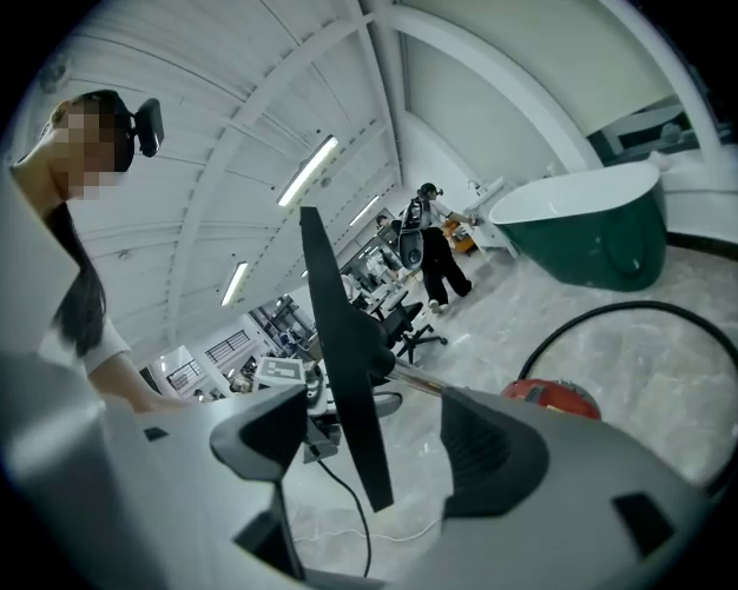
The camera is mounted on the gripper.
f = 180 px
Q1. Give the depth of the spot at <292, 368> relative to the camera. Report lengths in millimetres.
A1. I'd say 214 millimetres.

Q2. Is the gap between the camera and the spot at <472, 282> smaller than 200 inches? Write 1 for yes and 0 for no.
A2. 1

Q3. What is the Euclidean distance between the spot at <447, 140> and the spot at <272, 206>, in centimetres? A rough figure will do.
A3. Best guess: 283 centimetres.

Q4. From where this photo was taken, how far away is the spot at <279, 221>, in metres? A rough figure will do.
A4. About 2.98 metres from the camera.

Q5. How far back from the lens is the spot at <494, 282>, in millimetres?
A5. It's roughly 1659 millimetres from the lens.

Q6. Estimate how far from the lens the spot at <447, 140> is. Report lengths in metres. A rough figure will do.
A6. 1.93 metres or so.

